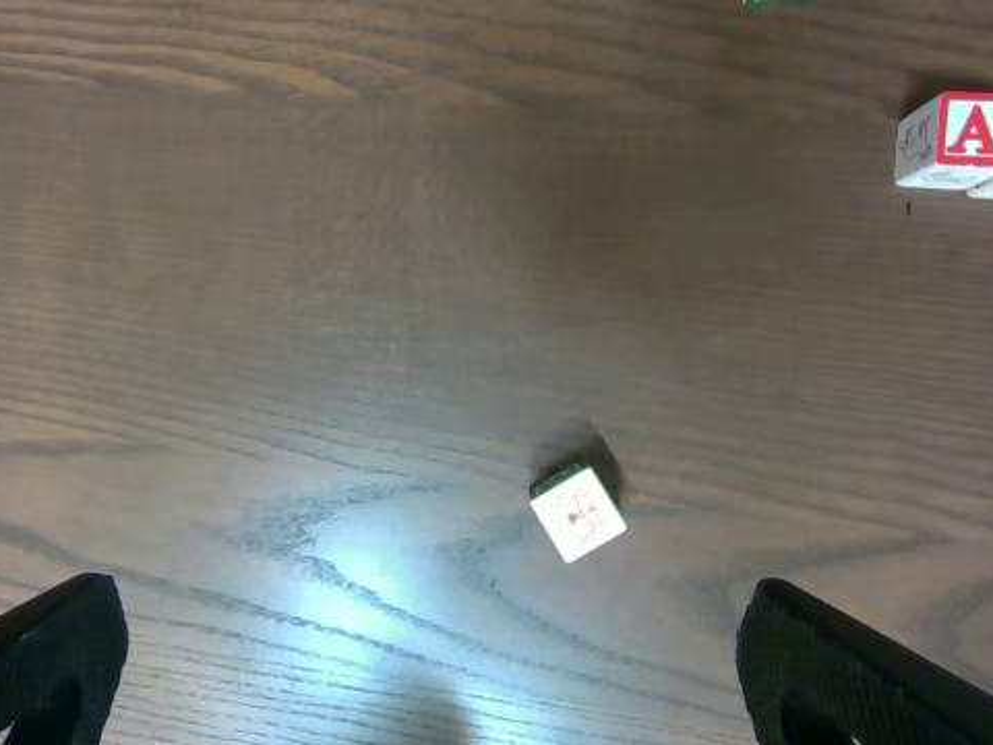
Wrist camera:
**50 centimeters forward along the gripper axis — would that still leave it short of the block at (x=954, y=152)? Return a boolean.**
false

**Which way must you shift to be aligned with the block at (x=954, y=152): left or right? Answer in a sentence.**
With respect to the fingers, the block at (x=954, y=152) is located on the right.

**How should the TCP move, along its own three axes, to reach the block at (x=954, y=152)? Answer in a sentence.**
The hand-frame displacement from the fingertips to the block at (x=954, y=152) is 21.2 centimeters to the right, 3.5 centimeters up and 20.8 centimeters forward.

